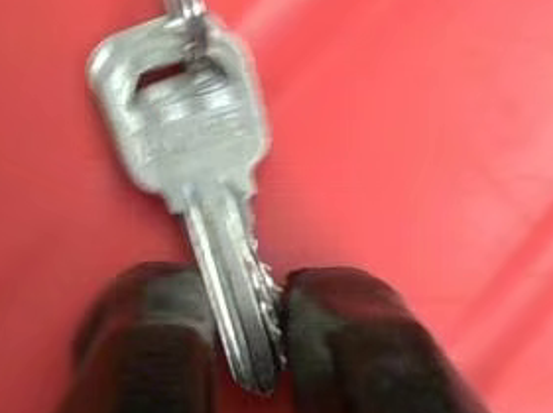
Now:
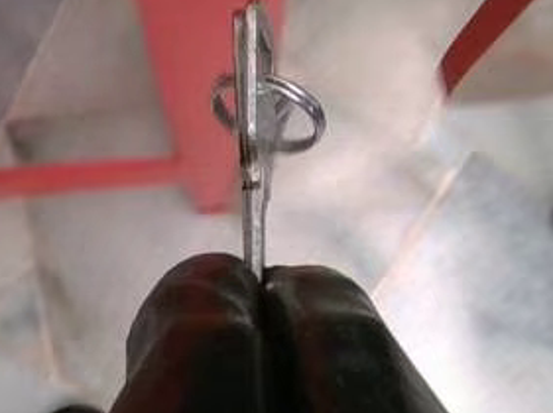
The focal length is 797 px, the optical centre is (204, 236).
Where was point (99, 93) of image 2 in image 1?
hidden
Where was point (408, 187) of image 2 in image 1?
out of view
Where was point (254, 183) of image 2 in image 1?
moved
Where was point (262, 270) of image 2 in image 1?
on the gripper
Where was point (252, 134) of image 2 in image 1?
moved
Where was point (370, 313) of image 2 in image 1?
on the gripper
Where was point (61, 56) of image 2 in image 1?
hidden
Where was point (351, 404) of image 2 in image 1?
on the gripper
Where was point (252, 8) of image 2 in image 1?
moved
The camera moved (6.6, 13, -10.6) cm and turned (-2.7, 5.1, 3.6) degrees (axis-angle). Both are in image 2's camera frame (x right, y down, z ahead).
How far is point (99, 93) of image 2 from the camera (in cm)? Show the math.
Same point in image 1: hidden, so can't triangulate
Estimated depth ≈ 62.8 cm
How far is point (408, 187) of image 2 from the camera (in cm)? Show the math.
Same point in image 1: out of view, so can't triangulate
Estimated depth ≈ 63.1 cm
